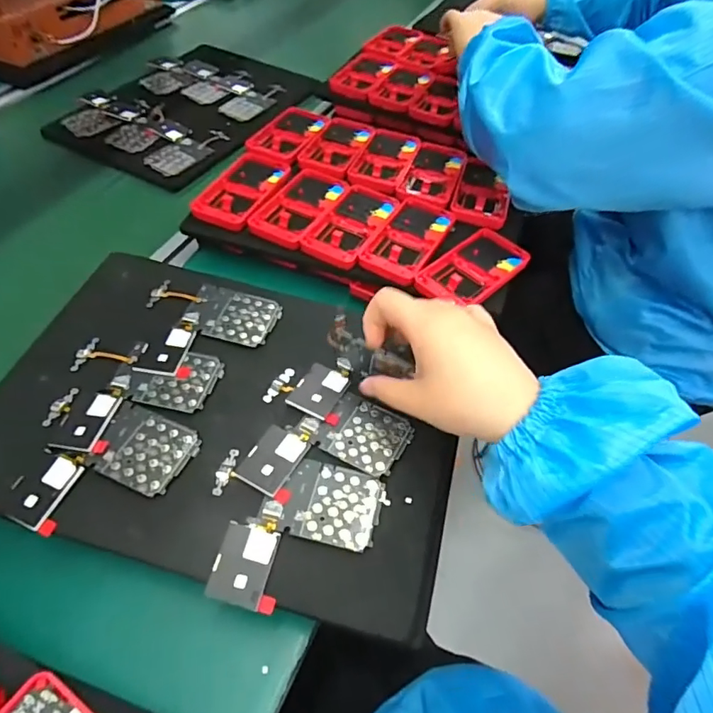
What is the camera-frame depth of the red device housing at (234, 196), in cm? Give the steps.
Edges: (269, 156), (208, 224)
True size across the line of sight ≈ 10.3 cm
Apparent size = √((269 - 208)² + (224 - 156)²) = 91 px
Focal length ≈ 490 px
Depth = focal length × true size / apparent size = 490 × 10.3 / 91 = 55.5 cm
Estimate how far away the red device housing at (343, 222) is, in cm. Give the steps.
Edges: (374, 191), (322, 262)
True size across the line of sight ≈ 9.4 cm
Apparent size = √((374 - 322)² + (262 - 191)²) = 88 px
Depth = focal length × true size / apparent size = 490 × 9.4 / 88 = 52.3 cm
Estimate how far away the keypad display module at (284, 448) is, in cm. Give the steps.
Edges: (232, 467), (413, 436)
True size across the line of sight ≈ 13.3 cm
Apparent size = √((413 - 232)² + (467 - 436)²) = 184 px
Depth = focal length × true size / apparent size = 490 × 13.3 / 184 = 35.4 cm
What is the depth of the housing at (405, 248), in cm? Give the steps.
Edges: (433, 206), (380, 278)
True size across the line of sight ≈ 9.3 cm
Apparent size = √((433 - 380)² + (278 - 206)²) = 89 px
Depth = focal length × true size / apparent size = 490 × 9.3 / 89 = 51.2 cm
